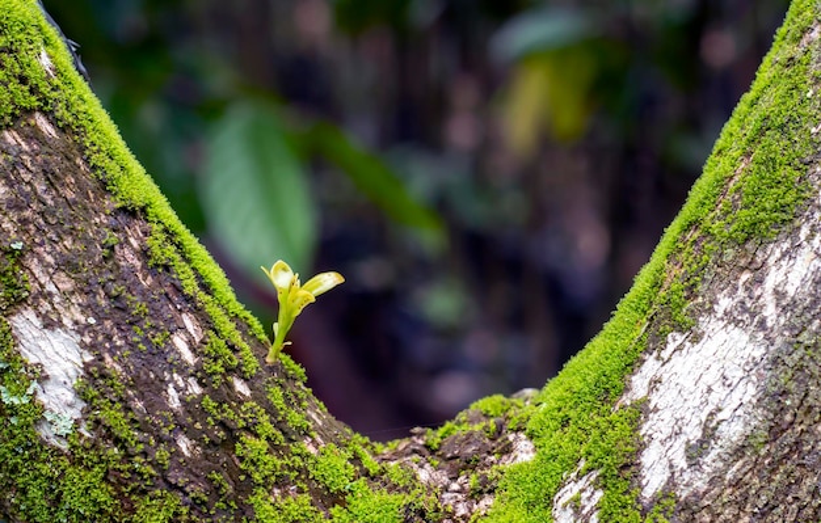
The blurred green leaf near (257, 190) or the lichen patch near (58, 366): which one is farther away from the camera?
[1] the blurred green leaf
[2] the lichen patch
[1]
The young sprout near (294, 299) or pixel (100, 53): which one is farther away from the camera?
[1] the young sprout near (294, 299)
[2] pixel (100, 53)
[2]
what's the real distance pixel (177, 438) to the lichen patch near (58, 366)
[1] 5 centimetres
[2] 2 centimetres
[1]
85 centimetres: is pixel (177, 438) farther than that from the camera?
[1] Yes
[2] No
[2]
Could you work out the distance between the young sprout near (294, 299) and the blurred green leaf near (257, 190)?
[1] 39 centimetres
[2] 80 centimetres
[1]
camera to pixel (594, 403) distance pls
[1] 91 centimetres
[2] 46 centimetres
[2]
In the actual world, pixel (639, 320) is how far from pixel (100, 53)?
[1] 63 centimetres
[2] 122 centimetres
[1]
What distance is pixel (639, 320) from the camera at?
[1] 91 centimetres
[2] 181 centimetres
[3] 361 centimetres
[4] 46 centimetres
[4]
